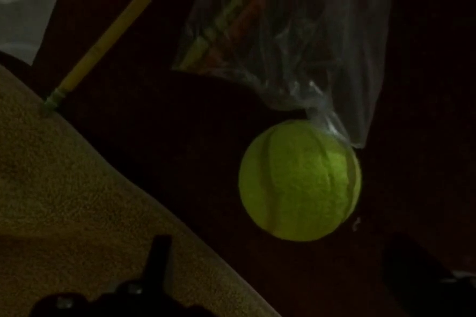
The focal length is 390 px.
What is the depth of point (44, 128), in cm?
21.6
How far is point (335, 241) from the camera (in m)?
0.266
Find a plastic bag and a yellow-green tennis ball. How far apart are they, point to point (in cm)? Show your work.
Plastic bag: at (295, 47), depth ≈ 16.6 cm
Yellow-green tennis ball: at (300, 172), depth ≈ 18.3 cm
Offset in the image plane ≈ 5.2 cm
Depth offset = 18.3 - 16.6 = 1.7 cm
Distance = √(offset in the image plane² + depth offset²) = √(5.2² + 1.7²) = 5.5 cm
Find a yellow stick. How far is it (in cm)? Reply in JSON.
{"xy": [52, 102], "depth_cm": 21.1}
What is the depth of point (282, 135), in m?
0.191
